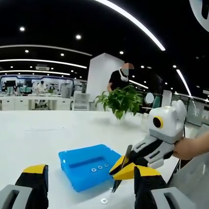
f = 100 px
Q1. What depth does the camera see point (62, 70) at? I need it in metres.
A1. approximately 4.881 metres

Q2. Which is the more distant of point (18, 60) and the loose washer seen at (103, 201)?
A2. point (18, 60)

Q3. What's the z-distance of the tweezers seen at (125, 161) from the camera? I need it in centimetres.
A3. approximately 17.0 centimetres

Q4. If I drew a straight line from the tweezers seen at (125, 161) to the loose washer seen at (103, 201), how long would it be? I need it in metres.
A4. approximately 0.115 metres

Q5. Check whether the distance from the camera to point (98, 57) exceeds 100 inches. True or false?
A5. true

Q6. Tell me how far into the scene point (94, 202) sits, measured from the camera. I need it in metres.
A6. approximately 0.147 metres

